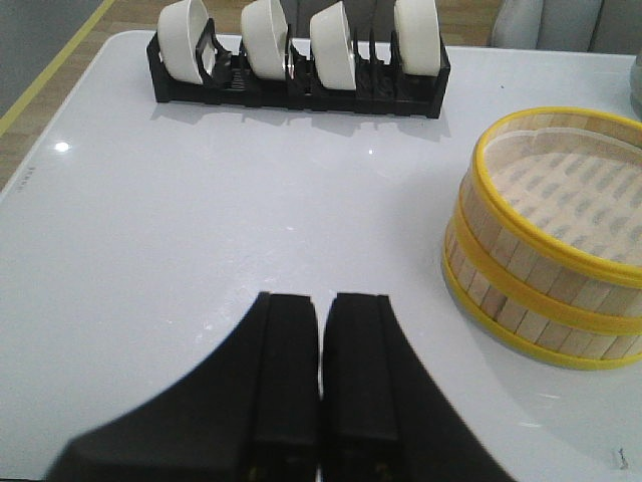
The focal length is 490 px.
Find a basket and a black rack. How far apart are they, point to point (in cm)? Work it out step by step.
Basket: pixel (543, 243), depth: about 36.3 cm
Black rack: pixel (386, 90), depth: about 70.8 cm
Gap in the image plane: about 21.3 cm
Depth gap = 70.8 - 36.3 = 34.5 cm
Total distance = sqrt(gap in the image plane^2 + depth gap^2) = sqrt(21.3^2 + 34.5^2) = 40.5 cm
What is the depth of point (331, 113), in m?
0.70
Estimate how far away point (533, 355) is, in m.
0.43
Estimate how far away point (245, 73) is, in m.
0.70
